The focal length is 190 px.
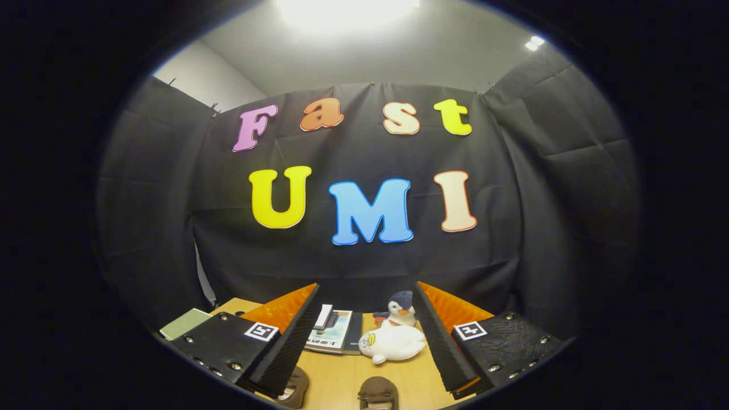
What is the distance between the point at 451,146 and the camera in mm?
846

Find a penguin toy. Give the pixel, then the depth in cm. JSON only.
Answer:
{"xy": [401, 309], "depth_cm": 48.3}

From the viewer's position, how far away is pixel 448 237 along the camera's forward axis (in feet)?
2.611

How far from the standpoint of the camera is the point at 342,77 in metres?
1.299

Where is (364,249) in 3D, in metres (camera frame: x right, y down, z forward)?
(-0.028, 0.186, 0.811)

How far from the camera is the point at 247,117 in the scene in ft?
2.866

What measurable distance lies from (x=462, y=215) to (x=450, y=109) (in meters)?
0.713

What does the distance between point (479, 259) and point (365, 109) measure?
3.522 ft

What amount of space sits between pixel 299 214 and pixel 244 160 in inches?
20.40

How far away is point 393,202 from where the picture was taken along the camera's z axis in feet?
2.702

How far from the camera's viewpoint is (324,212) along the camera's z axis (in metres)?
0.824

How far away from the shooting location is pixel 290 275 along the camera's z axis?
31.33 inches

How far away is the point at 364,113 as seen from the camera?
2.850 feet

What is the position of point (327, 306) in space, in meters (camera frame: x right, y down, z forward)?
(-0.167, 0.409, 0.611)

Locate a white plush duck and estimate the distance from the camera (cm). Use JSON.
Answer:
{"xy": [393, 343], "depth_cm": 37.5}

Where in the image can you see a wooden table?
[336,373]

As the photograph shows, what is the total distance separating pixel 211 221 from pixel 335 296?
865 mm
